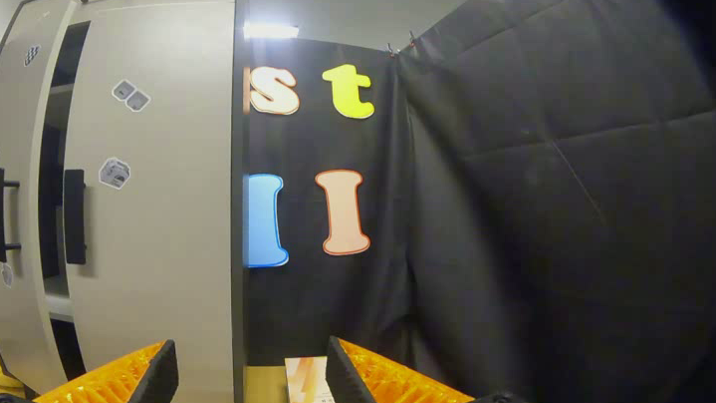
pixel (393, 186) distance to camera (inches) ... 48.3
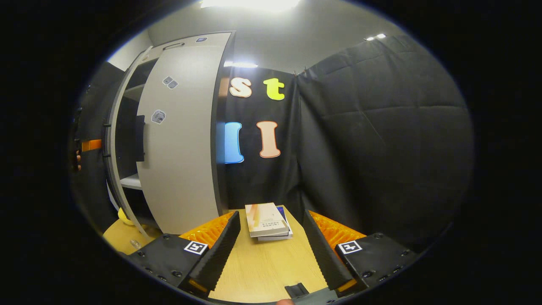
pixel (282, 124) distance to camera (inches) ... 44.2
